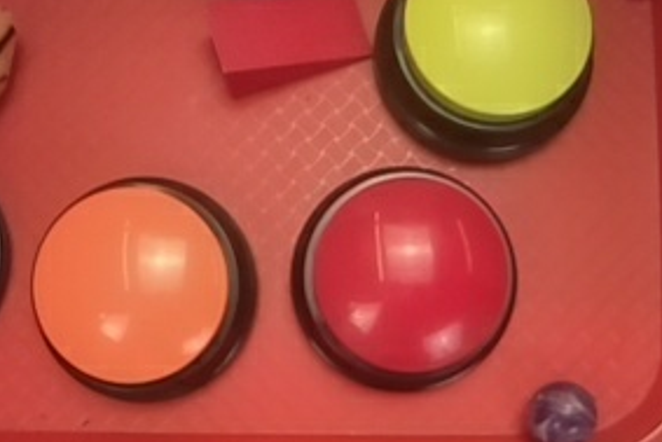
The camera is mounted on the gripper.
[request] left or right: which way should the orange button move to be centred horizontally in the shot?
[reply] right
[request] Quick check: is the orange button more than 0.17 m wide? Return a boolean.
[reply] False
